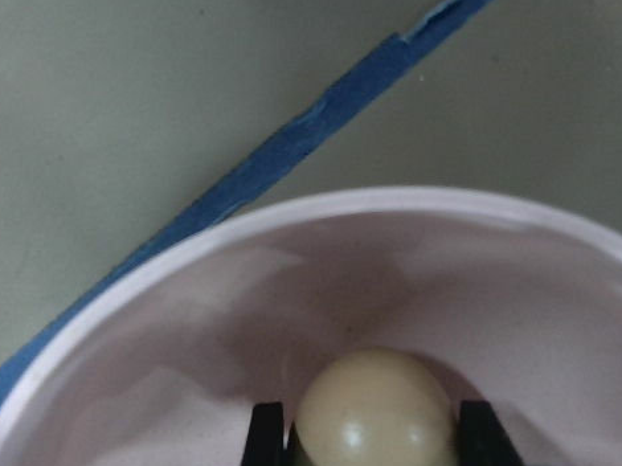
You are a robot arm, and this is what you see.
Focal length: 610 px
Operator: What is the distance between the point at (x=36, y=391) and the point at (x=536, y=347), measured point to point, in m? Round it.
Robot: 0.12 m
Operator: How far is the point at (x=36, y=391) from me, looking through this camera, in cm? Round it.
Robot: 13 cm
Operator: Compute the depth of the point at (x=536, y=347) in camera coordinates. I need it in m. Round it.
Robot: 0.16 m
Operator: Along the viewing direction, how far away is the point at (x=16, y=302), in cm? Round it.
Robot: 16 cm
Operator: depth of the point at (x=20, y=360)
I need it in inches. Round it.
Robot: 7 in
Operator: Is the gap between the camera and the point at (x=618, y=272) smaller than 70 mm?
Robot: nope
